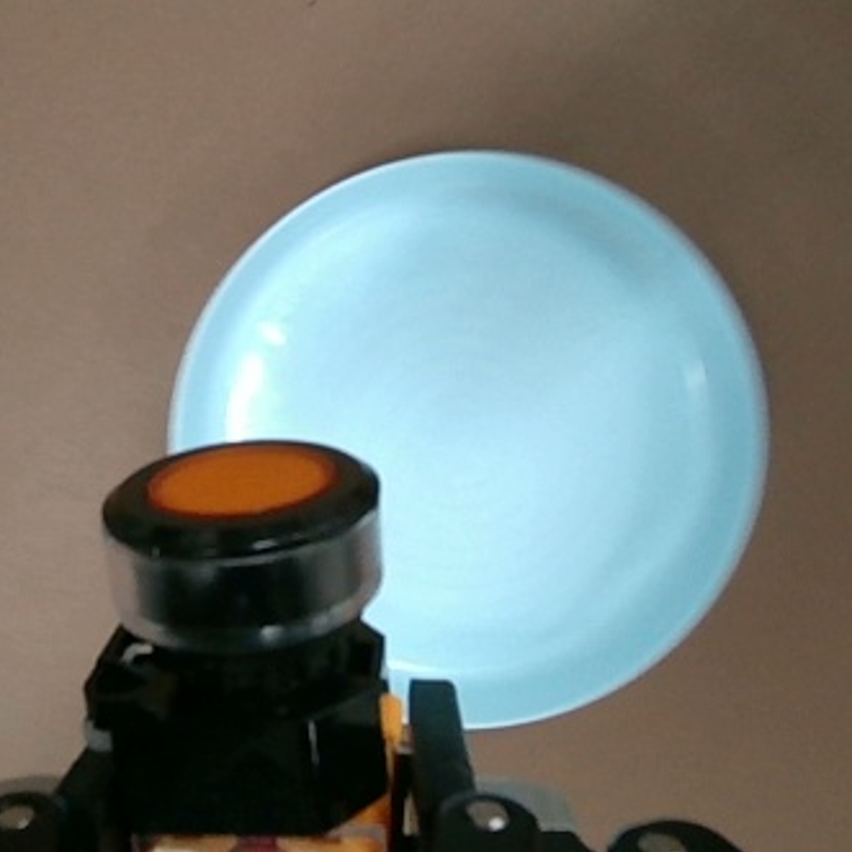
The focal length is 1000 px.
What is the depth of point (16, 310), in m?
0.327
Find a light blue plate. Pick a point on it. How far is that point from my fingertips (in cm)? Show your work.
Where the fingertips would meet: at (285, 769), depth ≈ 16.4 cm
Light blue plate: at (485, 323), depth ≈ 32.1 cm
Ahead = object depth − fingertip depth = 32.1 − 16.4 = 15.7 cm
Right of the fingertips ≈ 5.4 cm
Down from the fingertips ≈ -8.4 cm
Straight-line distance = √(ahead² + right² + down²) = √(15.7² + 5.4² + (-8.4)²) = 18.6 cm
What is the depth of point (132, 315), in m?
0.327
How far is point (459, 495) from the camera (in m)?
0.330
